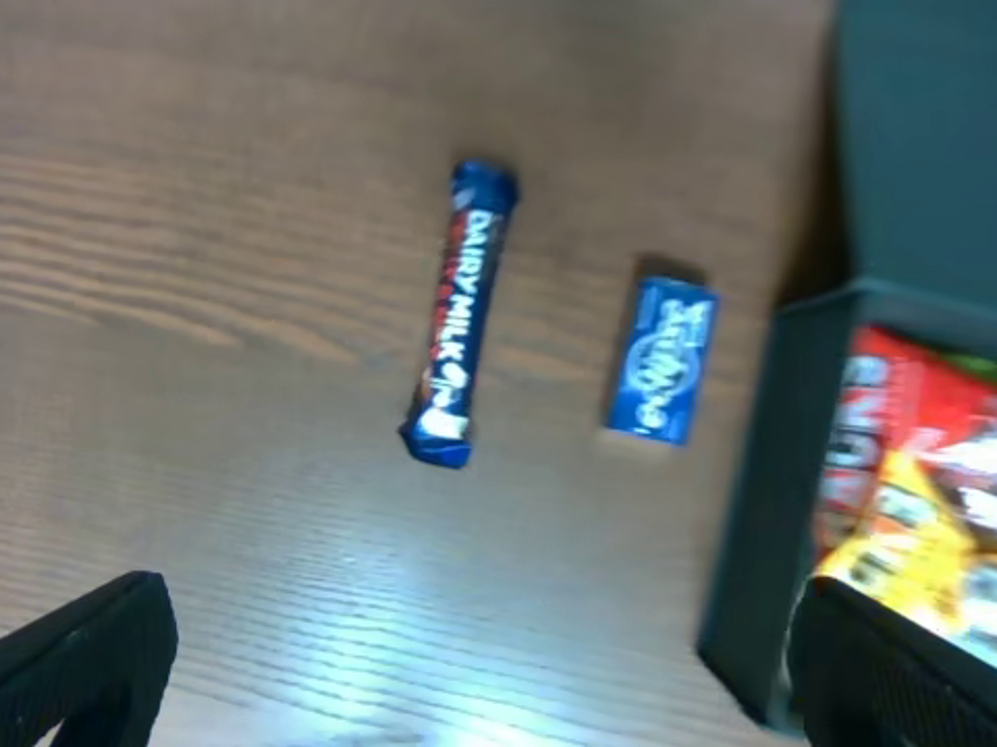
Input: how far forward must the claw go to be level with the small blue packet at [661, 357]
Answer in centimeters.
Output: 22.4
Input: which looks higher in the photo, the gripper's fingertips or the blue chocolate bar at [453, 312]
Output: The blue chocolate bar at [453, 312]
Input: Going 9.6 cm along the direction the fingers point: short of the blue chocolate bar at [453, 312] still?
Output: Yep
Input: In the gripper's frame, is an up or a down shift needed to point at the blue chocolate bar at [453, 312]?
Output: down
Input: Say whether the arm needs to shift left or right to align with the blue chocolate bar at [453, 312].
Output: left
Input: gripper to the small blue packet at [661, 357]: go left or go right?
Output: right
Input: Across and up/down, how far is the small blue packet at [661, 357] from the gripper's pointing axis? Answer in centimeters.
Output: 8.9 to the right, then 6.4 down
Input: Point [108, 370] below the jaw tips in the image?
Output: Nope
